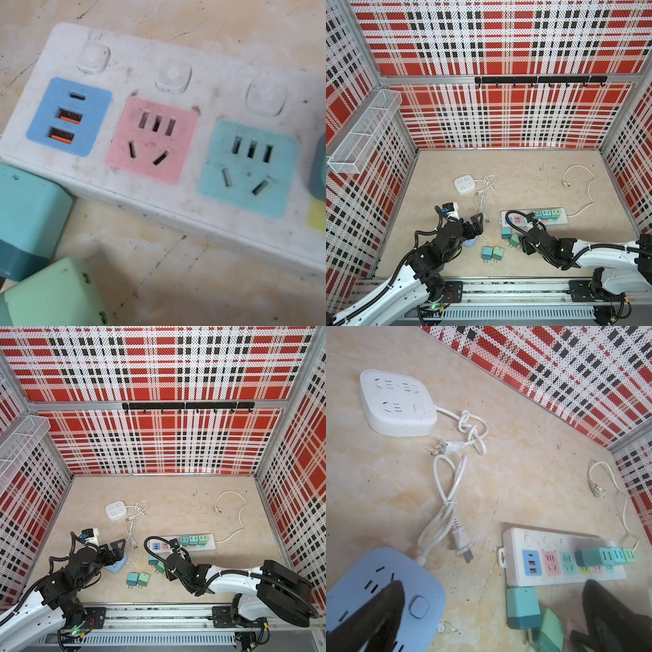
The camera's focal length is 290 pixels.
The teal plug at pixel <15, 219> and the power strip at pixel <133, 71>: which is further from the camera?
the power strip

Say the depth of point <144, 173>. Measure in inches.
4.9 in

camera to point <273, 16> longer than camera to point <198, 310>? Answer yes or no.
yes

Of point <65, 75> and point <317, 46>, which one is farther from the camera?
point <317, 46>

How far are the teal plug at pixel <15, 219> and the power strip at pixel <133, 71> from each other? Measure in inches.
3.4 in

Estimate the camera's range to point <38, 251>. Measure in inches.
4.9 in

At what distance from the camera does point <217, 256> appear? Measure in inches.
5.5 in

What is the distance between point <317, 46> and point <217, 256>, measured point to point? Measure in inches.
4.9 in

